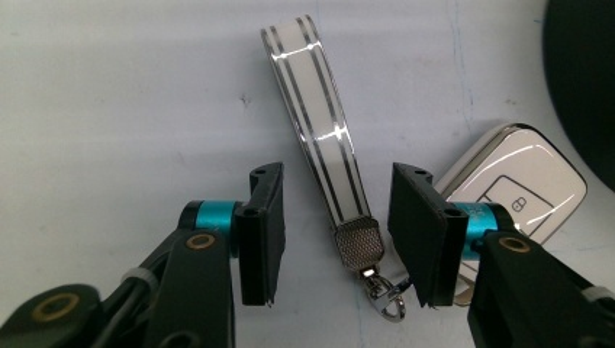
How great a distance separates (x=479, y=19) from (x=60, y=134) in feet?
0.556

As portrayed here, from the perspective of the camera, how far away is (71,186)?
116 millimetres

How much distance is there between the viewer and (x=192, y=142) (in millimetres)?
119

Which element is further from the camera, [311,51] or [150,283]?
[311,51]

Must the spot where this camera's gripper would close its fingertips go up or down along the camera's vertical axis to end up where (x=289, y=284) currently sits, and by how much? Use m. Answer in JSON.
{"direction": "down", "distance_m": 0.034}

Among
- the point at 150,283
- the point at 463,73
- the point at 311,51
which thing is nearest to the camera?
the point at 150,283

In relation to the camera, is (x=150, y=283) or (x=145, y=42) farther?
(x=145, y=42)

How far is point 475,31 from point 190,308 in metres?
0.140

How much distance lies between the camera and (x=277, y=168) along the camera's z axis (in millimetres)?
105

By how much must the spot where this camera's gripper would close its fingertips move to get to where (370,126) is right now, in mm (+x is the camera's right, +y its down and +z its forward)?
(15, -26, 9)

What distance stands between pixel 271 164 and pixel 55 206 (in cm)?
8.3

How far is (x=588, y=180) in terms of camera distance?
12.6 centimetres

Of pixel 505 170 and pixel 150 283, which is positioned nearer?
pixel 150 283

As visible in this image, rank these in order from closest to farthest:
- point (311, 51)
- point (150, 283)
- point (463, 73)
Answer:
point (150, 283) < point (311, 51) < point (463, 73)

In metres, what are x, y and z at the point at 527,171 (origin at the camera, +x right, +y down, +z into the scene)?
(0.076, -0.001, 0.108)

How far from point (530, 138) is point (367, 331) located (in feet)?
0.299

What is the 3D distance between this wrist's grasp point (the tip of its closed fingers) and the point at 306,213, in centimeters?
1.4

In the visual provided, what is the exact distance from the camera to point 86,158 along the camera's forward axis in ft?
0.384

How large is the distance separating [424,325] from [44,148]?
15.8 centimetres

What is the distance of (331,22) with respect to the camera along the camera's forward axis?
124 mm

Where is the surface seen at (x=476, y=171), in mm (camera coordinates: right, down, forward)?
(58, -1, 107)

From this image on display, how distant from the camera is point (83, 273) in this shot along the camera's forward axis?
11.5cm

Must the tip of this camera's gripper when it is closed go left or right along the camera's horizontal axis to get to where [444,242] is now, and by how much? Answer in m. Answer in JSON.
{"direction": "right", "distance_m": 0.021}

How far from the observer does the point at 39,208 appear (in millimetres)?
116

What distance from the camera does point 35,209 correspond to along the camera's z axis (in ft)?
0.379

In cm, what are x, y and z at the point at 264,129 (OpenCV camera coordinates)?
(-1.6, -1.7, 12.1)

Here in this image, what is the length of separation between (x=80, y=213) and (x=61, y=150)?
0.082 ft
